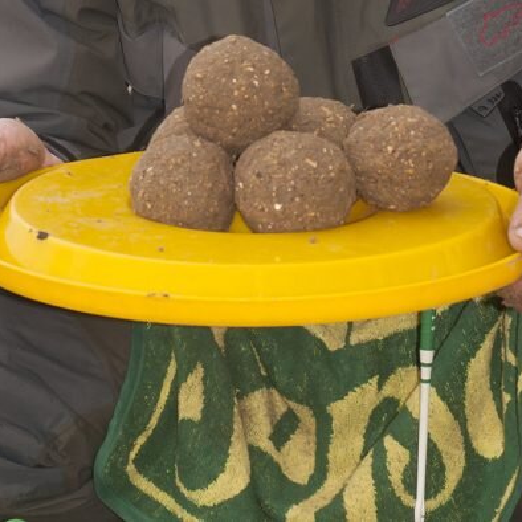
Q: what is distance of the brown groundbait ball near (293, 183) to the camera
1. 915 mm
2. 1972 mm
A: 1.
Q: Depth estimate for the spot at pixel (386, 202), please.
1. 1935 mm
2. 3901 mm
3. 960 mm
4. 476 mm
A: 3.
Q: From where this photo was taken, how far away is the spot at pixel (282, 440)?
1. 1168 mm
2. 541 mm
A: 1.
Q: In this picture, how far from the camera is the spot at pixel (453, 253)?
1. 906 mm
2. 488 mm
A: 1.
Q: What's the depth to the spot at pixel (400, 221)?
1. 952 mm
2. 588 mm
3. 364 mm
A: 1.
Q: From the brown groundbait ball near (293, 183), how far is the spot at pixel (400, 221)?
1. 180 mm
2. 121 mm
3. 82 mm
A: 3.
